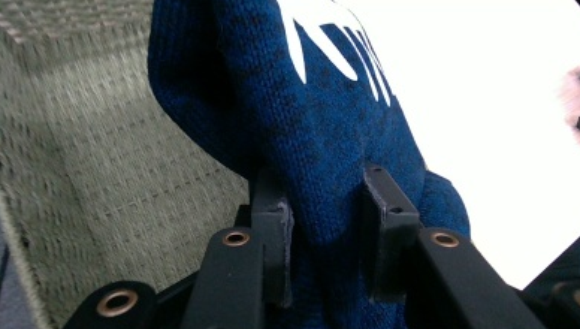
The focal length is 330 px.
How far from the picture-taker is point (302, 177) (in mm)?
83

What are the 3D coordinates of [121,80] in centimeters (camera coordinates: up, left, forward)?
(8.6, 17.1, 33.0)

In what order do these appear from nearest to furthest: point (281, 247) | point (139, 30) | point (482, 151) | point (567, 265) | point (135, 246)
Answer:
1. point (281, 247)
2. point (135, 246)
3. point (139, 30)
4. point (482, 151)
5. point (567, 265)

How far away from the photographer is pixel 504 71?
0.465 m

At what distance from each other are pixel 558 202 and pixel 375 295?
470 millimetres

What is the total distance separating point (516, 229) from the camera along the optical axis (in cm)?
39.1

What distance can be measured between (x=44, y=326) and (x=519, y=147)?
0.519 m

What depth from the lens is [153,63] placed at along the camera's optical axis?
9.0 cm

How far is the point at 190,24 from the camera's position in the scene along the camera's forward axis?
0.085 metres

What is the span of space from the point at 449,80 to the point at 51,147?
46.2 cm

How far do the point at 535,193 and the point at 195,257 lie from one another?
42.4 cm

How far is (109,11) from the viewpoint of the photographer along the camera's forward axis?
329mm

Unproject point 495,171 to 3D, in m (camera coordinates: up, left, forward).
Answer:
(-0.009, -0.261, 0.409)

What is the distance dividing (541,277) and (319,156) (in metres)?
0.580

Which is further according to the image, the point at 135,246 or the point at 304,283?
the point at 135,246

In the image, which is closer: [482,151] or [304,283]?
[304,283]

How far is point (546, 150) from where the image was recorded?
17.28 inches

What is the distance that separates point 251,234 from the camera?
7.4 cm

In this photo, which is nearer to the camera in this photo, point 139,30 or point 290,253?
point 290,253

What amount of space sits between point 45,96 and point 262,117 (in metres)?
0.324

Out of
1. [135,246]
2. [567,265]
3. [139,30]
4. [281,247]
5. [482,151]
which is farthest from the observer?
[567,265]

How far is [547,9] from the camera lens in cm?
53.0

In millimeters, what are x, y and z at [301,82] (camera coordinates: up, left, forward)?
(22, -3, 87)
